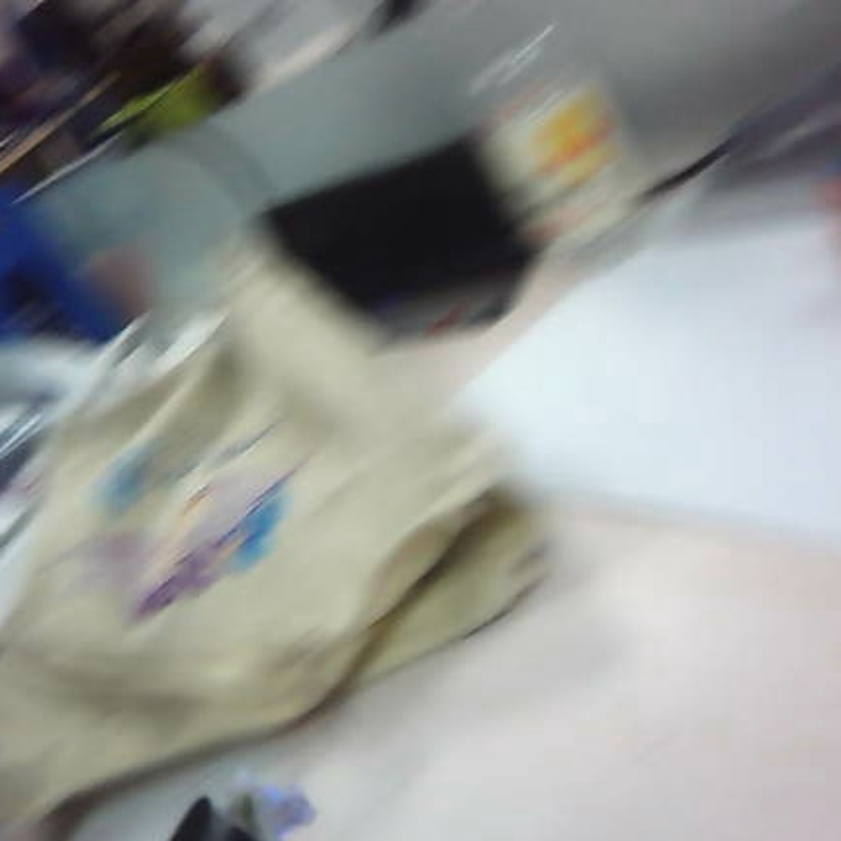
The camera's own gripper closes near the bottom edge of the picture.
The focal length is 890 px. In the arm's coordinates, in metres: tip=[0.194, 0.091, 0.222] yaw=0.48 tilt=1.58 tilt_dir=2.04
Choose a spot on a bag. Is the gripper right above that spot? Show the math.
Bag: at (257, 531)
Spot straight below the gripper: below the image
Gap right in the image ≈ -0.114 m
Gap up in the image ≈ 0.321 m
Image right, in the arm's axes = (cos(yaw), sin(yaw)) = (cos(0.48), sin(0.48)) = (0.887, 0.462)
Image up, in the arm's axes = (-sin(yaw), cos(yaw)) = (-0.462, 0.887)
Move = gap right * image right + gap up * image up = -0.114 * (0.887, 0.462) + 0.321 * (-0.462, 0.887) = (-0.249, 0.232) m
Goal = tip + move = (0.194, 0.091) + (-0.249, 0.232) = (-0.055, 0.323) m
Distance to move = sqrt((-0.249)^2 + 0.232^2) = 0.340 m
Lined up (within 0.02 m)? 0.340 >= 0.02, so no
